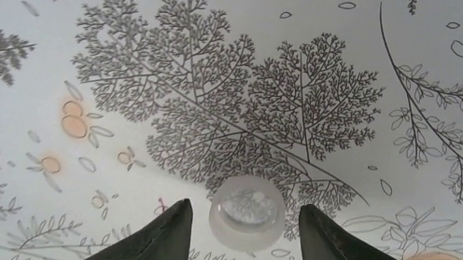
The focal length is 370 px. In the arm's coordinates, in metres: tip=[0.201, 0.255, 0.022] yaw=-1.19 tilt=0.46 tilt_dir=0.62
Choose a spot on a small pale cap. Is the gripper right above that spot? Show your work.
Small pale cap: pixel (246, 212)
Spot straight below the gripper: (248, 192)
Offset right in the picture ≈ -0.001 m
Offset up in the picture ≈ -0.010 m
Picture right, in the arm's axes = (cos(yaw), sin(yaw)) = (cos(-1.19), sin(-1.19)) = (0.372, -0.928)
Picture up, in the arm's axes = (-sin(yaw), cos(yaw)) = (0.928, 0.372)
Move = offset right × picture right + offset up × picture up = -0.001 × (0.372, -0.928) + (-0.010) × (0.928, 0.372) = (-0.010, -0.003) m
New position = tip + move = (0.201, 0.255) + (-0.010, -0.003) = (0.191, 0.252) m
Distance to move = √((-0.010)² + (-0.003)²) = 0.010 m
Lined up (within 0.02 m)? 0.010 < 0.02, so yes
